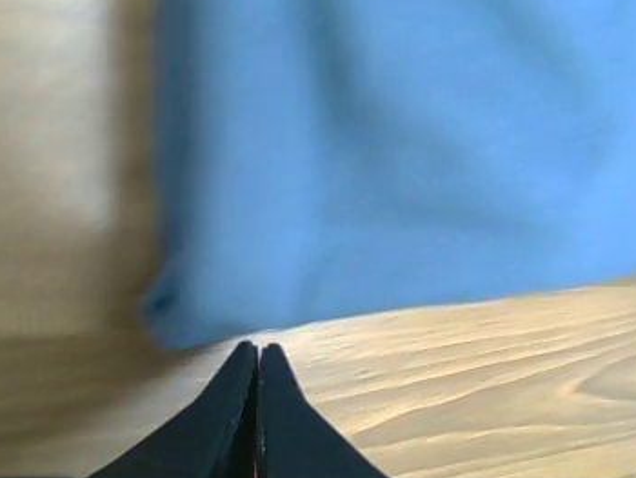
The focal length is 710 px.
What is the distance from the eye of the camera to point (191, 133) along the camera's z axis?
0.449 ft

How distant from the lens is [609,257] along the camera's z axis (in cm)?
22.3

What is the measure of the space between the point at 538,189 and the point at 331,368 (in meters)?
0.072

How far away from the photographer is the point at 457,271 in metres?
0.189

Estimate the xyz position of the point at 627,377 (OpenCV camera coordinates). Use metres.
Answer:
(0.114, 0.051, 0.264)

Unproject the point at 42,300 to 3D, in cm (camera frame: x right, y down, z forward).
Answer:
(-5.2, 1.2, 13.1)

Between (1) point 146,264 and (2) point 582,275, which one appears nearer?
(1) point 146,264

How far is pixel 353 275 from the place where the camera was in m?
0.170

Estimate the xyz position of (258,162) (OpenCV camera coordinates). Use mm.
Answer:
(-12, -15, 144)

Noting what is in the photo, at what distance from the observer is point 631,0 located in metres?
0.197

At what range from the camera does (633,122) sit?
21.0 centimetres

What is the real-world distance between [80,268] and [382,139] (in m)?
0.070

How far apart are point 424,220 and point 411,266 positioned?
1.2cm

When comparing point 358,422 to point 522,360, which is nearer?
point 358,422

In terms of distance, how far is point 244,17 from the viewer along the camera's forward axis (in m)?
0.135

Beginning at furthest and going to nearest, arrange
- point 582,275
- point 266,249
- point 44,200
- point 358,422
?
1. point 582,275
2. point 358,422
3. point 266,249
4. point 44,200

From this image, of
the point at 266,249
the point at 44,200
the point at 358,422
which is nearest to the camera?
the point at 44,200

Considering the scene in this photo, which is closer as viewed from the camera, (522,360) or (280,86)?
(280,86)

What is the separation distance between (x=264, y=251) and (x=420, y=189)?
4.3 cm

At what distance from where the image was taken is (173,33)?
0.434 feet

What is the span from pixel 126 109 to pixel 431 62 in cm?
6.9

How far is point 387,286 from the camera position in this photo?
0.177m
